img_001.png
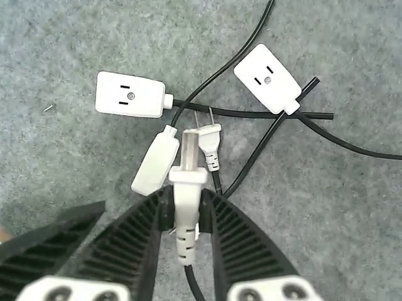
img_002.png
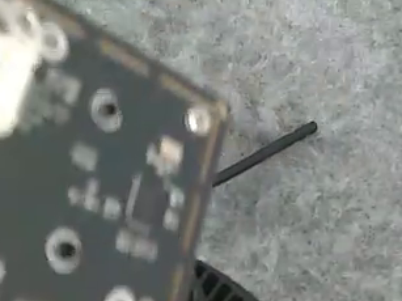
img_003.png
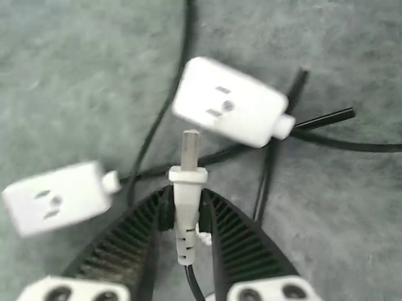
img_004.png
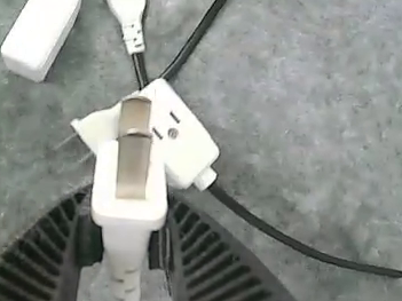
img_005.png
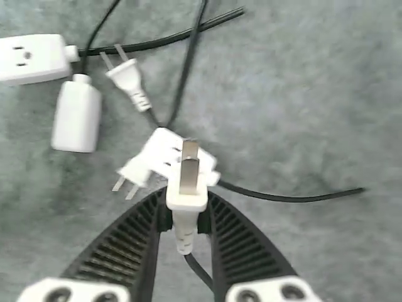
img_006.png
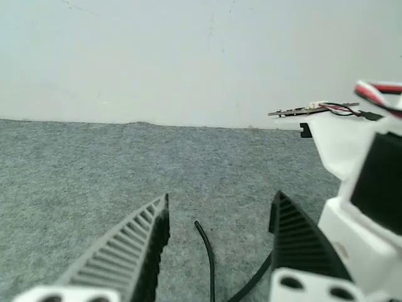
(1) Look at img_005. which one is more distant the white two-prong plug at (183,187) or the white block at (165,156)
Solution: the white block
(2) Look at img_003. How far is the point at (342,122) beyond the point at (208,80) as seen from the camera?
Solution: 0.022 meters
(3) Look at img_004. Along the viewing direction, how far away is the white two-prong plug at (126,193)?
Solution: 0.121 meters
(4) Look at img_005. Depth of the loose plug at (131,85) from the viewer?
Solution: 0.216 meters
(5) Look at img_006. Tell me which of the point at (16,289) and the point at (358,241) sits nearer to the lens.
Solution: the point at (358,241)
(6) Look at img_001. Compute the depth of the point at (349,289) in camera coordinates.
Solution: 0.266 meters
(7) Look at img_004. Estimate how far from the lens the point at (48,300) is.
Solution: 0.094 meters
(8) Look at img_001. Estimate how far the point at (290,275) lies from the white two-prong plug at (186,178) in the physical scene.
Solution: 0.053 meters
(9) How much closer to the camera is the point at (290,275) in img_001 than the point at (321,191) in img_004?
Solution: 0.214 meters
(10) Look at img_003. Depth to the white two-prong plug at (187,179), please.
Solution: 0.115 meters
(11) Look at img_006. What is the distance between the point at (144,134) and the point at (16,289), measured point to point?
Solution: 0.265 meters
